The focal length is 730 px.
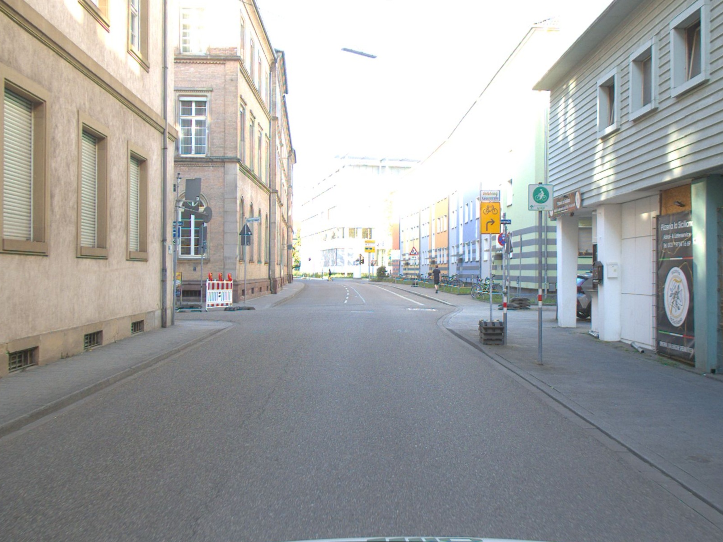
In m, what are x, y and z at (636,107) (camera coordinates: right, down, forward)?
(5.25, -2.98, 13.77)

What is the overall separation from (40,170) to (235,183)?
67.9 ft

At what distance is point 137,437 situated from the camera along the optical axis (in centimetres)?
770

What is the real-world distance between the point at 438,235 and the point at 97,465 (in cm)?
6238

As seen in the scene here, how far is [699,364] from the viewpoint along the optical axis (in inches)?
472

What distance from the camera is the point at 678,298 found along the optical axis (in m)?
12.8

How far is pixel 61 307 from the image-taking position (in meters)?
11.8

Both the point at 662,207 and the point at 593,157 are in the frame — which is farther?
the point at 593,157

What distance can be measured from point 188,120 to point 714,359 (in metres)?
25.6

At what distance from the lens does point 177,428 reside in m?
7.89

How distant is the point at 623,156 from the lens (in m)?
14.6

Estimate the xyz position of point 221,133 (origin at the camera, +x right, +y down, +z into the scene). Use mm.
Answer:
(-6053, -5698, 31797)

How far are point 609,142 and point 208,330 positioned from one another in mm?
11125

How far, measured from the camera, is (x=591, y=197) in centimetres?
1657

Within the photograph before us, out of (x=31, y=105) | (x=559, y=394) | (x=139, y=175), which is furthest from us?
(x=139, y=175)

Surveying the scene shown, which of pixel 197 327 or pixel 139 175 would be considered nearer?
pixel 139 175

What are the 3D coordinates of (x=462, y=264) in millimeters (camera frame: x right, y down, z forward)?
(7949, -475, 57404)

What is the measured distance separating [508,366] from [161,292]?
956cm

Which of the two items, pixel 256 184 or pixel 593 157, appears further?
pixel 256 184

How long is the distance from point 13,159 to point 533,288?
2800 centimetres

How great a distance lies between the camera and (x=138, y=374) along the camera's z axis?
38.2 ft

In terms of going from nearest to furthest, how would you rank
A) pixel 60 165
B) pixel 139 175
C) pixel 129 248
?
1. pixel 60 165
2. pixel 129 248
3. pixel 139 175

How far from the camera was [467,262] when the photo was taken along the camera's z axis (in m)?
52.9
